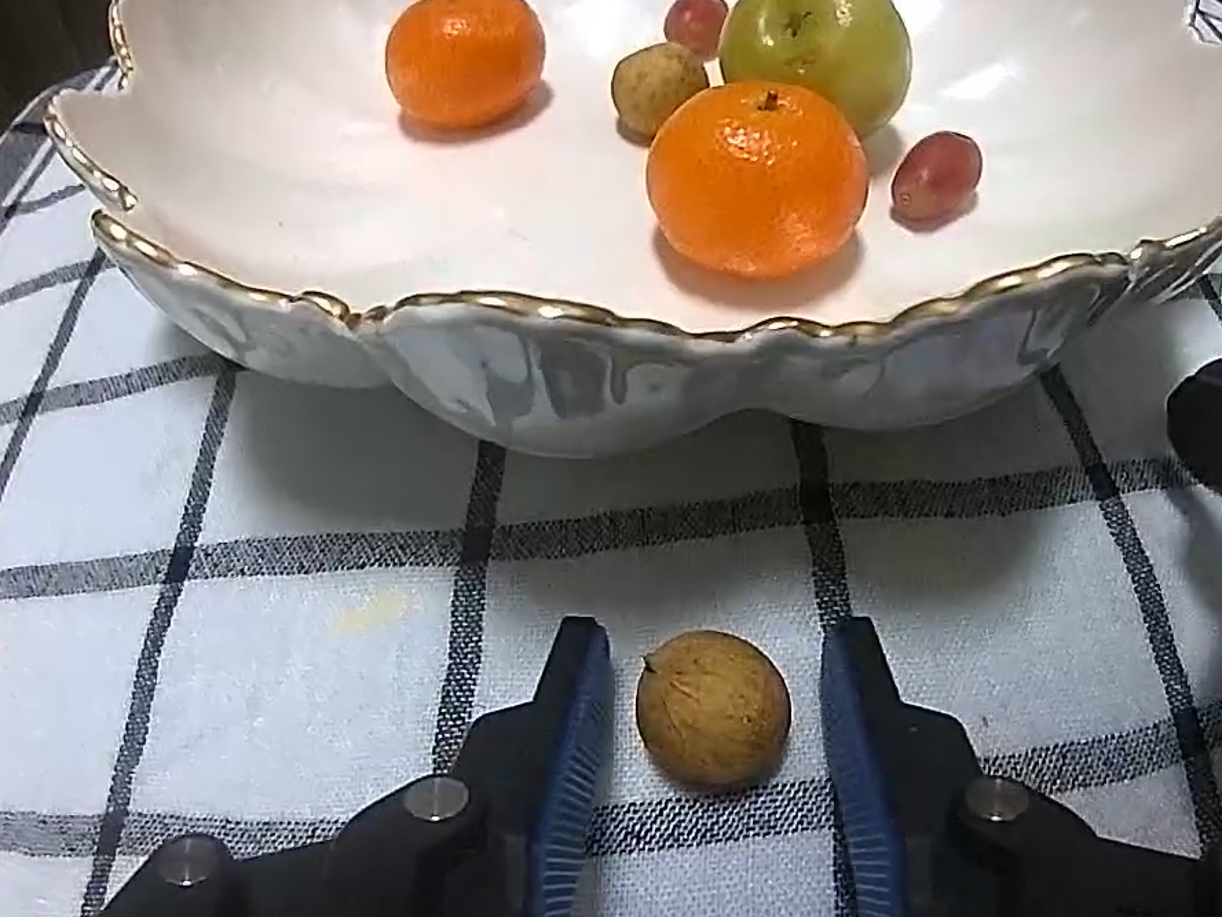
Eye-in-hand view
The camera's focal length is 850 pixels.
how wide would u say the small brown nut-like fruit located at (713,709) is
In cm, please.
Something like 2.2 cm.
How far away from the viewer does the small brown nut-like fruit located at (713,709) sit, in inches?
Close to 4.3 in.
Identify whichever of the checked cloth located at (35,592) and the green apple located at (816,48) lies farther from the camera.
The farther one is the green apple.
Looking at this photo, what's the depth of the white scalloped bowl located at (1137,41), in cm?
Its depth is about 19.2 cm.
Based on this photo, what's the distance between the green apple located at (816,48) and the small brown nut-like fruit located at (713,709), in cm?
Straight line: 14.5 cm.
